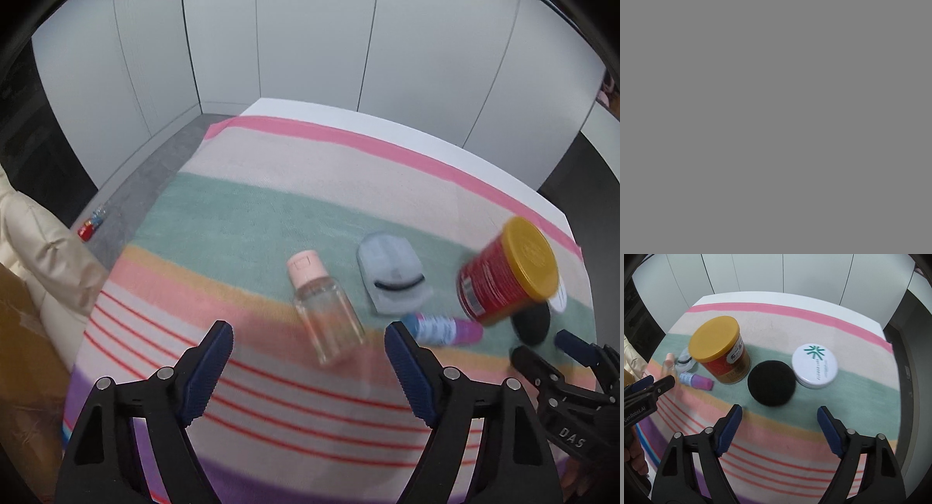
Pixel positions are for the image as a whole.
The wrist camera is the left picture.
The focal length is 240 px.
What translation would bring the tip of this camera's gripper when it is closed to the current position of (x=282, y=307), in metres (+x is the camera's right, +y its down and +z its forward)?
(-0.015, -0.008, 0.007)

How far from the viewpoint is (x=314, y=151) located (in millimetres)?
209

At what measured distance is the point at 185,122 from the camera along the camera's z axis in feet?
3.409

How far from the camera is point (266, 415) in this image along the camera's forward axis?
0.355 ft

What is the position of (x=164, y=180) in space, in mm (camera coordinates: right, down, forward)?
(-605, -344, 832)

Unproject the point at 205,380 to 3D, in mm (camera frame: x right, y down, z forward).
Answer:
(-39, 45, 77)

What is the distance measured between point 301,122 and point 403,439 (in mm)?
298

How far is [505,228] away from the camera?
0.103m

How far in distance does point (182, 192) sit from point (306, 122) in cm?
15.5

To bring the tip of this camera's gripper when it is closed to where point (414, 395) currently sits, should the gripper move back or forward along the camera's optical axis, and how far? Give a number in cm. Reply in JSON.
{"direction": "back", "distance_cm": 5.8}

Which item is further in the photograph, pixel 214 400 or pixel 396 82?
pixel 396 82

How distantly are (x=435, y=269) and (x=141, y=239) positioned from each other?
225mm

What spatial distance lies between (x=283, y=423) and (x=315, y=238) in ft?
0.390

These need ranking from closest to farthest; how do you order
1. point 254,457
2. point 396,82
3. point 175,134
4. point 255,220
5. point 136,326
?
point 254,457, point 136,326, point 255,220, point 396,82, point 175,134

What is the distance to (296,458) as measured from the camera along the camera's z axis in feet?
0.317

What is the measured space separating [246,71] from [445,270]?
1177mm

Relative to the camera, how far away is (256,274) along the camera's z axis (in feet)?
0.482

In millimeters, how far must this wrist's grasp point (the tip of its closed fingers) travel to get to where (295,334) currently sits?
10

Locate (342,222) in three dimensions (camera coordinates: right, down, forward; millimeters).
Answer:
(24, -29, 170)

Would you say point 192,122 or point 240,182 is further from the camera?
point 192,122

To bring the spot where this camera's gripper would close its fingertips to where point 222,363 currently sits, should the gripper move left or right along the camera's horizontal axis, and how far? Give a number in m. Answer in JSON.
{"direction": "left", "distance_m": 0.038}

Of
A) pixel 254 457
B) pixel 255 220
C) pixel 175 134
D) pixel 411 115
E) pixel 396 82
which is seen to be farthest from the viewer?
pixel 175 134

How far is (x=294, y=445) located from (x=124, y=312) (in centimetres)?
13.9

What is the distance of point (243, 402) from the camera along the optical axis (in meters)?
0.111

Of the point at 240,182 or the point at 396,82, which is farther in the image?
the point at 396,82

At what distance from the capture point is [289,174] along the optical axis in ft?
0.630

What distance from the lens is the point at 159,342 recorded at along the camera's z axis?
0.397 feet
